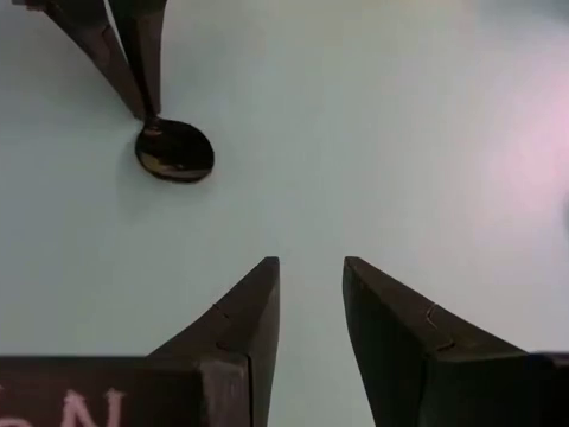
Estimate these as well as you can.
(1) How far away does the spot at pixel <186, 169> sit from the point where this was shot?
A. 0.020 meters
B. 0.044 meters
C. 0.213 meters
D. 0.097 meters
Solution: C. 0.213 meters
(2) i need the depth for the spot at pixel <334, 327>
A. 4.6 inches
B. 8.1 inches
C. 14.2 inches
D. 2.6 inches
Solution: B. 8.1 inches
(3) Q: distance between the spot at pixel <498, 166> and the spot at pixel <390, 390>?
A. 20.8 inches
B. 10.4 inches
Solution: B. 10.4 inches
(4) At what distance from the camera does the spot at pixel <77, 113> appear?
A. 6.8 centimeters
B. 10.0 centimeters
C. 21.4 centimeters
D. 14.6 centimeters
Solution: C. 21.4 centimeters
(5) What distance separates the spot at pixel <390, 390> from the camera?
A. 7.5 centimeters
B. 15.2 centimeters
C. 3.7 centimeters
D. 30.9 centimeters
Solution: A. 7.5 centimeters
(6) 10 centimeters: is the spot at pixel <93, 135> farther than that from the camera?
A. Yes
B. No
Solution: A. Yes
